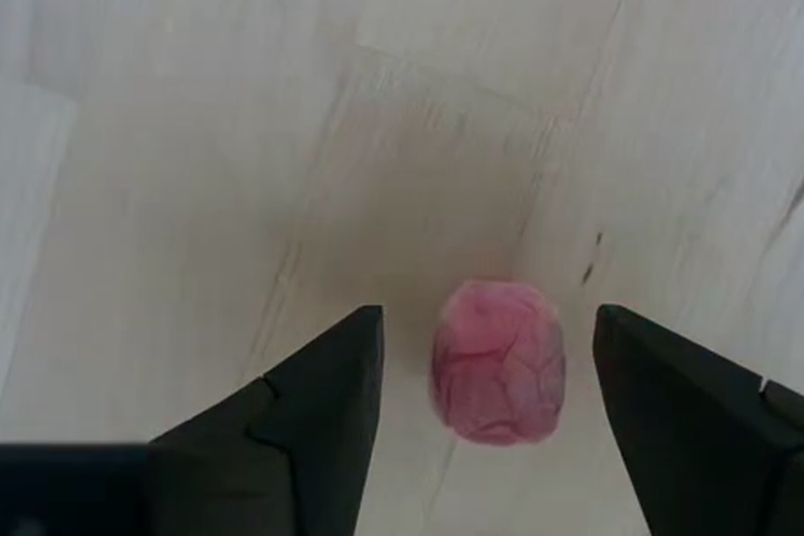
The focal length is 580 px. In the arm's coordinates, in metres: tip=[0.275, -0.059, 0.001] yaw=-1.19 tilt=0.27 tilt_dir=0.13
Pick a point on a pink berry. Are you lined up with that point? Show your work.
Pink berry: at (497, 346)
Spot straight below the gripper: (475, 328)
Offset right in the picture ≈ 0.003 m
Offset up in the picture ≈ -0.001 m
Picture right, in the arm's axes = (cos(yaw), sin(yaw)) = (cos(-1.19), sin(-1.19)) = (0.372, -0.928)
Picture up, in the arm's axes = (-sin(yaw), cos(yaw)) = (0.928, 0.372)
Move = offset right × picture right + offset up × picture up = 0.003 × (0.372, -0.928) + (-0.001) × (0.928, 0.372) = (0.000, -0.003) m
Goal = tip + move = (0.275, -0.059) + (0.000, -0.003) = (0.275, -0.062) m
Distance to move = √(0.000² + (-0.003)²) = 0.003 m
Lined up (within 0.02 m)? 0.003 < 0.02, so yes
